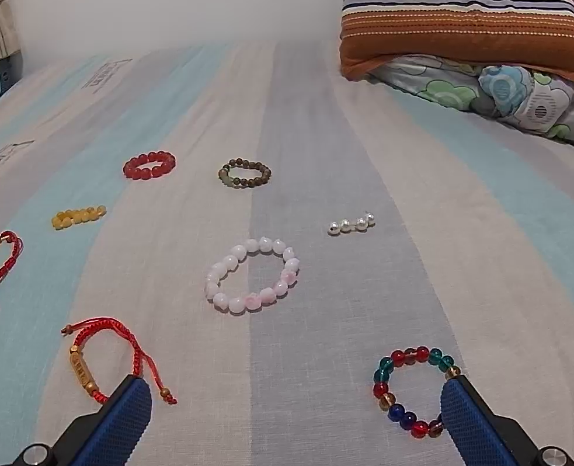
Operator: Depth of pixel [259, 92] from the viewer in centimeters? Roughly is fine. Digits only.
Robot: 75
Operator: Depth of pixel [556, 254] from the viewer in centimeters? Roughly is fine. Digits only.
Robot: 31
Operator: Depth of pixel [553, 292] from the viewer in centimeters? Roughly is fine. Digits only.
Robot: 27
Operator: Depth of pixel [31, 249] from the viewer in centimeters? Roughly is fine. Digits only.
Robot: 30
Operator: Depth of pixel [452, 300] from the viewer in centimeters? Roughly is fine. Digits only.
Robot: 26
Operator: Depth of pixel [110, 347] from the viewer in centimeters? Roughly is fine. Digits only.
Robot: 22
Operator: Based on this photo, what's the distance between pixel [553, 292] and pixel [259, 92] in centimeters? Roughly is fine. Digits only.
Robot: 67
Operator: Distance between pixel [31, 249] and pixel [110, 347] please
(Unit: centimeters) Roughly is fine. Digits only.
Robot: 18
